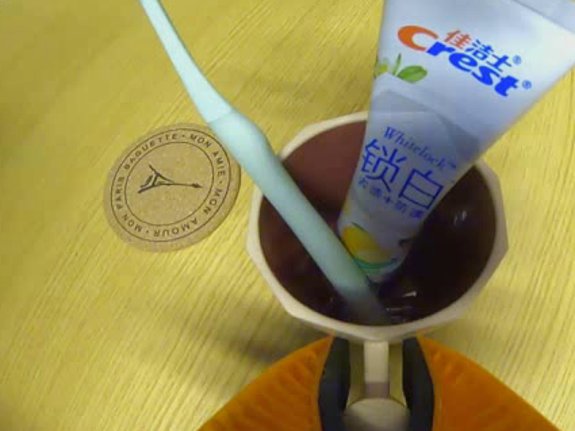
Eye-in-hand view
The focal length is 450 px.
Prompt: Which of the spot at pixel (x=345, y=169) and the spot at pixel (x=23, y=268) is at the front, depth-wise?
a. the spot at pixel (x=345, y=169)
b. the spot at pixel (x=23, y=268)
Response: a.

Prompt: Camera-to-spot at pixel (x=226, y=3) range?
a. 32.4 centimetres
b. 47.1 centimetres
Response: a.

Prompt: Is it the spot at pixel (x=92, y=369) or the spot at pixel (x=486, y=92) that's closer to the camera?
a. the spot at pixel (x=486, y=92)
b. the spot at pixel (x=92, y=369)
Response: a.

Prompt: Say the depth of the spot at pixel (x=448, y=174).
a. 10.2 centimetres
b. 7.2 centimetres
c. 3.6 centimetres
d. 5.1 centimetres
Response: a.

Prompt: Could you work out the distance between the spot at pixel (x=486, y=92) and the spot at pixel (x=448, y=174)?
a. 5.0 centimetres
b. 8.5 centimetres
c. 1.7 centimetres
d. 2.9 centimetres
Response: d.

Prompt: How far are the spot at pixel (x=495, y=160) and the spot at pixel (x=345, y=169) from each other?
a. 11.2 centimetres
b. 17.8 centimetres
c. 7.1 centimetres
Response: a.

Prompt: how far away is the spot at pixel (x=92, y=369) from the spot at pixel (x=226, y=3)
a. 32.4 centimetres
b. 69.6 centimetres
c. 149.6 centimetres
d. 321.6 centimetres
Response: a.

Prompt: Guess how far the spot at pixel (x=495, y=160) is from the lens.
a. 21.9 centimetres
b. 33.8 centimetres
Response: a.

